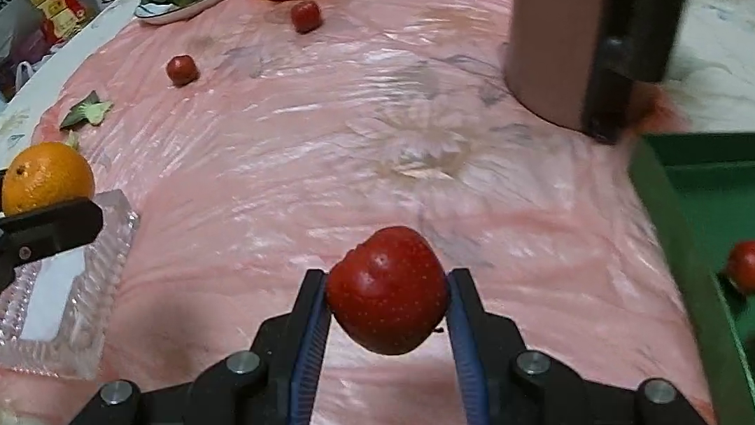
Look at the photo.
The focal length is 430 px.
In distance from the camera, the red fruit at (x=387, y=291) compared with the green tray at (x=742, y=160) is closer.
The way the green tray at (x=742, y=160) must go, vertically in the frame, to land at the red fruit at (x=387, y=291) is down.
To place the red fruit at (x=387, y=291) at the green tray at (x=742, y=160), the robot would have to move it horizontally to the right in the image.
